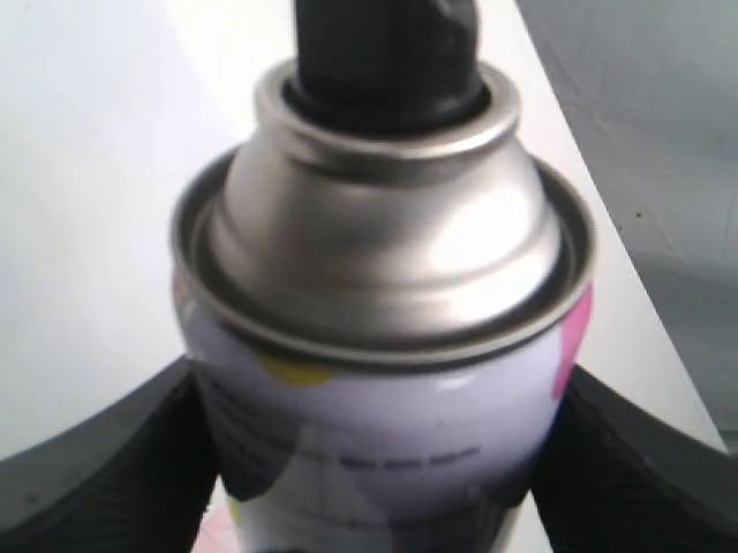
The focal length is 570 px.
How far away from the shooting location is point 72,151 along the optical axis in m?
0.22

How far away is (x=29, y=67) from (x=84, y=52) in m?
0.02

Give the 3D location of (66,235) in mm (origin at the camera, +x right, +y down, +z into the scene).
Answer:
(-115, -7, 219)

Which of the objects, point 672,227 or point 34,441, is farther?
point 672,227

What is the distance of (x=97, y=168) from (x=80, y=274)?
0.141ft

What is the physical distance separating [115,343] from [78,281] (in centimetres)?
2.8

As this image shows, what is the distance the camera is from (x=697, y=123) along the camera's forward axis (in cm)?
70.8

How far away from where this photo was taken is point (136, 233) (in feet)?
0.78

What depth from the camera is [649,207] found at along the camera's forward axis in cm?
81.2

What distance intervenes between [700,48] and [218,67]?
60.7 centimetres

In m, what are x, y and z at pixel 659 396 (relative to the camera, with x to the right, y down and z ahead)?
(0.263, 0.130, 0.520)

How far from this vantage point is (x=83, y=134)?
0.23m

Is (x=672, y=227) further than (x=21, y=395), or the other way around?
(x=672, y=227)

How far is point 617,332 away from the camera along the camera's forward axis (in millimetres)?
490

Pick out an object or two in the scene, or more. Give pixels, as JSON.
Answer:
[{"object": "spray can", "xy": [385, 347]}]

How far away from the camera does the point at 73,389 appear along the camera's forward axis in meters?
0.21

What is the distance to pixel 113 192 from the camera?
232 millimetres

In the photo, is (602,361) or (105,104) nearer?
(105,104)
